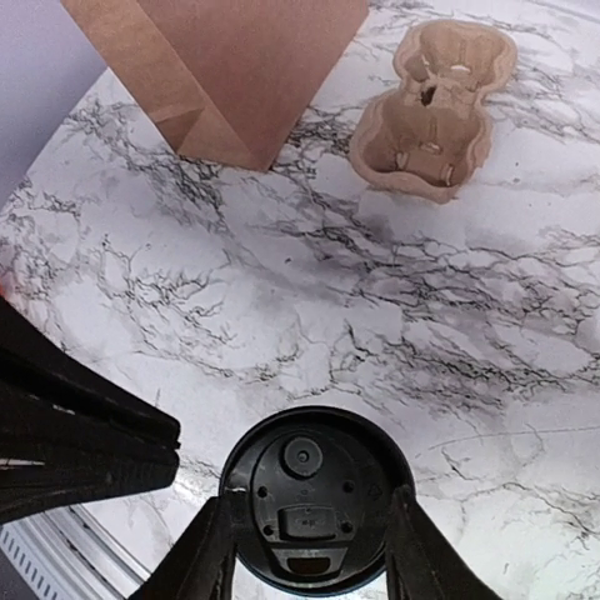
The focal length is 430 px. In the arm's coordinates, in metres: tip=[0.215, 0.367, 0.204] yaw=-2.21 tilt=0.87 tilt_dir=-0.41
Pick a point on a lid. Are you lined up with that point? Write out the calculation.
Lid: at (319, 471)
Where the gripper would land if it went straight down: (357, 492)
Offset right in the picture: about -0.016 m
Offset up in the picture: about 0.009 m
Picture right, in the arm's axes = (cos(yaw), sin(yaw)) = (cos(-2.21), sin(-2.21)) = (-0.597, -0.803)
Picture up, in the arm's axes = (-sin(yaw), cos(yaw)) = (0.803, -0.597)
Move = offset right * picture right + offset up * picture up = -0.016 * (-0.597, -0.803) + 0.009 * (0.803, -0.597) = (0.017, 0.007) m
Goal = tip + move = (0.215, 0.367) + (0.017, 0.007) = (0.232, 0.374) m
Distance to move = sqrt(0.017^2 + 0.007^2) = 0.018 m
Lined up (within 0.02 m)? 0.018 < 0.02, so yes
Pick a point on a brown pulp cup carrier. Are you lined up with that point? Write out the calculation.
Brown pulp cup carrier: at (421, 140)
Where the gripper would land if it went straight down: (357, 492)
Offset right in the picture: about 0.056 m
Offset up in the picture: about 0.265 m
Picture right, in the arm's axes = (cos(yaw), sin(yaw)) = (cos(-2.21), sin(-2.21)) = (-0.597, -0.803)
Picture up, in the arm's axes = (-sin(yaw), cos(yaw)) = (0.803, -0.597)
Move = offset right * picture right + offset up * picture up = 0.056 * (-0.597, -0.803) + 0.265 * (0.803, -0.597) = (0.179, -0.203) m
Goal = tip + move = (0.215, 0.367) + (0.179, -0.203) = (0.394, 0.164) m
Distance to move = sqrt(0.179^2 + (-0.203)^2) = 0.271 m
Lined up (within 0.02 m)? 0.271 >= 0.02, so no
